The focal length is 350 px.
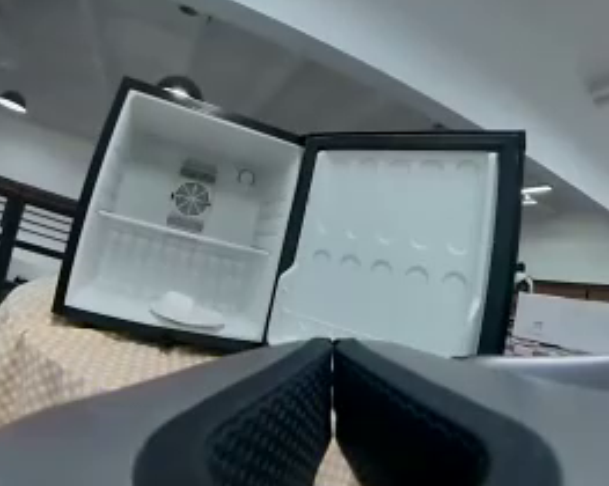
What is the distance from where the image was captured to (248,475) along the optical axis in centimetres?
7.8

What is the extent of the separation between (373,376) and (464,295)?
0.461 m

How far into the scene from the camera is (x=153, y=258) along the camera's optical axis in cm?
82.1

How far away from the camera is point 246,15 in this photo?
1.577 m

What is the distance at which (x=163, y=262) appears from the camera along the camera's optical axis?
829mm

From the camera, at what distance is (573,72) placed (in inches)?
118.15

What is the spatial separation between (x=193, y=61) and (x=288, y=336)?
11.641 feet

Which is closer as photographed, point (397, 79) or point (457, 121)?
point (397, 79)

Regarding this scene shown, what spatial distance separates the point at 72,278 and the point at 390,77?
198.3 centimetres

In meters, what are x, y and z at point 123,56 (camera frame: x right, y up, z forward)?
(-2.002, 1.946, 3.213)

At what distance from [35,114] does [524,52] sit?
546.4 centimetres

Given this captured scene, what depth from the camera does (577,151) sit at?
3.050 metres

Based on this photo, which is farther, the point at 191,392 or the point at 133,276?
the point at 133,276

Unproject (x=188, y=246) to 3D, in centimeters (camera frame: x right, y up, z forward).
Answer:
(-28.5, -1.3, 85.1)

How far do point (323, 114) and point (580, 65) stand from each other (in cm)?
302.0

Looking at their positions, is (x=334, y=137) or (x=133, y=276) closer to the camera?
(x=334, y=137)

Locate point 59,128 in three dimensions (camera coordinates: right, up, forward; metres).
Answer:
(-3.009, 1.273, 3.622)

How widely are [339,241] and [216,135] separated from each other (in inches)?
14.30

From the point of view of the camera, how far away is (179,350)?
661 mm

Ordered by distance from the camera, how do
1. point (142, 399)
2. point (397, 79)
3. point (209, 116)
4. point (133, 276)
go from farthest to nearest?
point (397, 79), point (133, 276), point (209, 116), point (142, 399)

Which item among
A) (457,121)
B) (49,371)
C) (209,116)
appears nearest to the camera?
(49,371)

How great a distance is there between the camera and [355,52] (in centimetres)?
181.7

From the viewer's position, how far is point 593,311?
4.531ft
